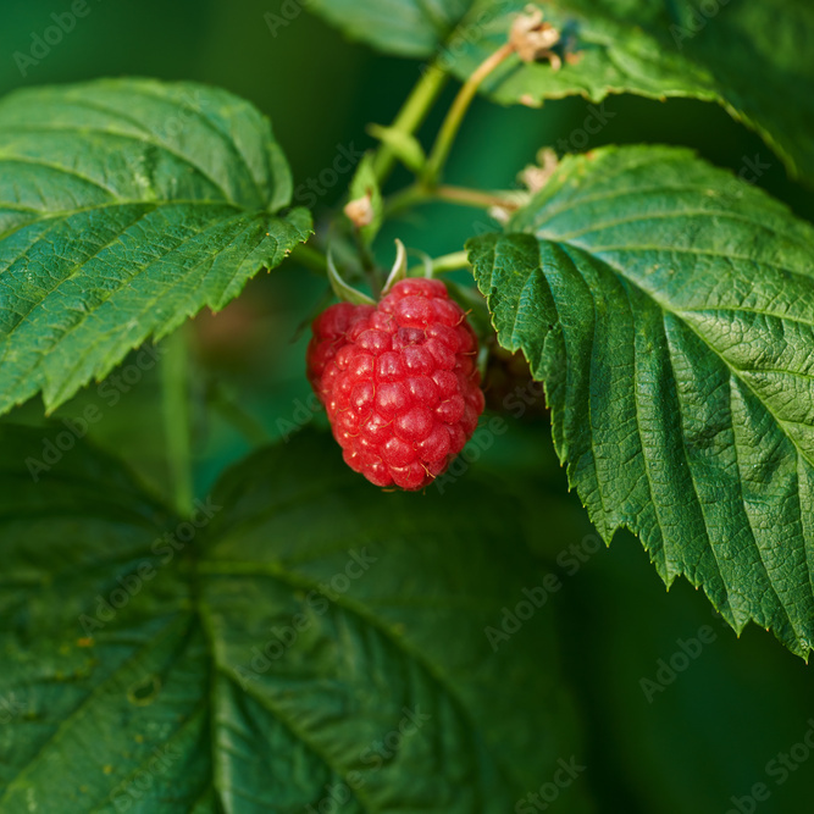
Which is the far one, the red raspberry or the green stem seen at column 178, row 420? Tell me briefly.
That's the green stem.
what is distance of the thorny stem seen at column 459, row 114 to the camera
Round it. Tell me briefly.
About 17 cm.
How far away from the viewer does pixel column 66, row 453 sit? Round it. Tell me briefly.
Close to 18 cm.
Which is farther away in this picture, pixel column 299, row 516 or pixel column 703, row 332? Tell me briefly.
That's pixel column 299, row 516.
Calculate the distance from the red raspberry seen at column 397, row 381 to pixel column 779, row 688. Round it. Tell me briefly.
The distance is about 9 cm.
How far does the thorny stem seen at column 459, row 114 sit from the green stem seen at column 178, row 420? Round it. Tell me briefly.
Around 6 cm, point to point.
